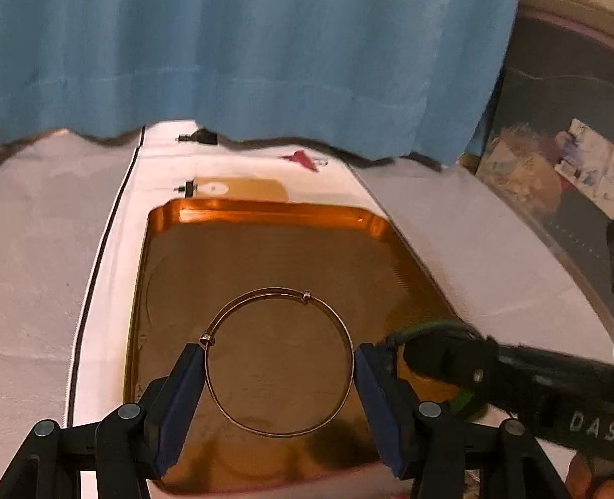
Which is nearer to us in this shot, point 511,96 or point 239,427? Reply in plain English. I'd say point 239,427.
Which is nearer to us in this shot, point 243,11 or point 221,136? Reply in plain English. I'd say point 243,11.
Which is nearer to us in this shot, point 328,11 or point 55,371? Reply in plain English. I'd say point 55,371.
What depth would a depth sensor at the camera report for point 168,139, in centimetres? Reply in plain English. Point 168,139 sits about 44.2cm away.
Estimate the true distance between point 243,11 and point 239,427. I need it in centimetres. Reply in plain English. Looks like 43.9cm.
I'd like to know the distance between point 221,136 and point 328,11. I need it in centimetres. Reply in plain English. Just about 26.6cm.
